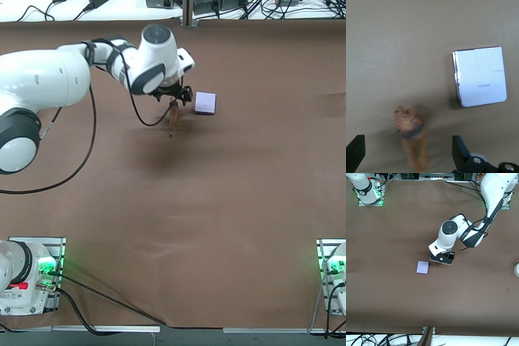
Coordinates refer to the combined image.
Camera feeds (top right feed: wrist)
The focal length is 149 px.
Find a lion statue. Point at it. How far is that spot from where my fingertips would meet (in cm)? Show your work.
Where the fingertips would meet: at (408, 138), depth ≈ 16.4 cm
Lion statue: at (411, 142), depth ≈ 18.8 cm
Forward = object depth − fingertip depth = 18.8 − 16.4 = 2.4 cm
Right of the fingertips ≈ 0.2 cm
Down from the fingertips ≈ 1.4 cm
Total distance = √(forward² + right² + down²) = √(2.4² + 0.2² + 1.4²) = 2.8 cm
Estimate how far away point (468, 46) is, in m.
0.238
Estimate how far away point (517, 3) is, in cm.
24.1
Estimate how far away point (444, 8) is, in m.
0.235
